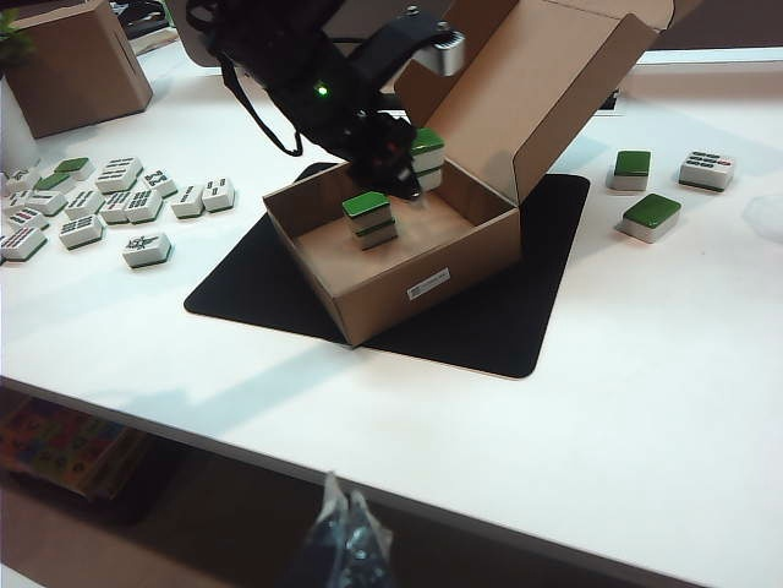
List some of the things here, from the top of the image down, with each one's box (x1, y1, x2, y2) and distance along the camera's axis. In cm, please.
- open brown cardboard box: [264, 0, 699, 345]; 55.3 cm
- open brown cardboard box: [7, 0, 152, 137]; 96.0 cm
- white vase: [0, 76, 40, 175]; 89.3 cm
- black mat: [185, 175, 590, 377]; 47.9 cm

